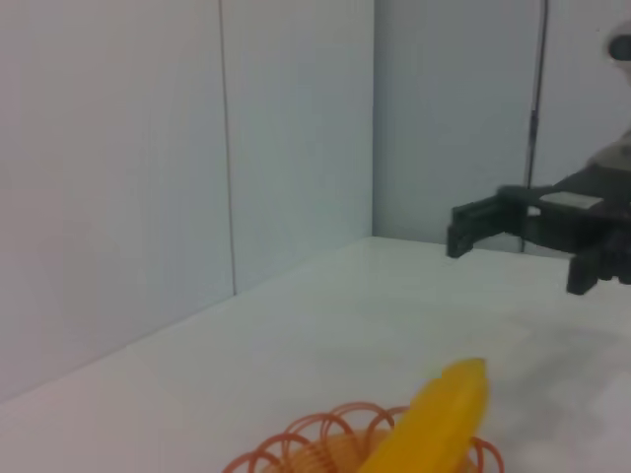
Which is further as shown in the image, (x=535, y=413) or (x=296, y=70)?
(x=296, y=70)

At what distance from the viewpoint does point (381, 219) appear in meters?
1.014

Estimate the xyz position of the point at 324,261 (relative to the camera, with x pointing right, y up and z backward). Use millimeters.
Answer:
(23, -33, -864)

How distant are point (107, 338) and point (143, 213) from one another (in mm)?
122

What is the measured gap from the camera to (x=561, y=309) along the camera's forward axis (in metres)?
0.656

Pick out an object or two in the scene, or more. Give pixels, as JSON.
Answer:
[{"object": "banana", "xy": [440, 424]}]

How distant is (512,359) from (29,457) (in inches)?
15.46

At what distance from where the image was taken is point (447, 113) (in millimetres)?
917

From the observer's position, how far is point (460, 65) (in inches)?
35.17

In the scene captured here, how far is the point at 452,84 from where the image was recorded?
90.5cm

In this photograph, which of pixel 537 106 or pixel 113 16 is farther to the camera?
pixel 537 106

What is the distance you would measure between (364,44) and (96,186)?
535mm

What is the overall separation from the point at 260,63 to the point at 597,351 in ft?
1.538

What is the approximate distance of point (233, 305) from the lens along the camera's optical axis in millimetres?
685

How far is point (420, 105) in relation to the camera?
3.078 feet

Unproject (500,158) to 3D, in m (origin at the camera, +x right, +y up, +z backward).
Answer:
(0.282, 0.120, -0.889)

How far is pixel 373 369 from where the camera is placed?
52.4cm

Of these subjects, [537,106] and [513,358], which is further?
[537,106]
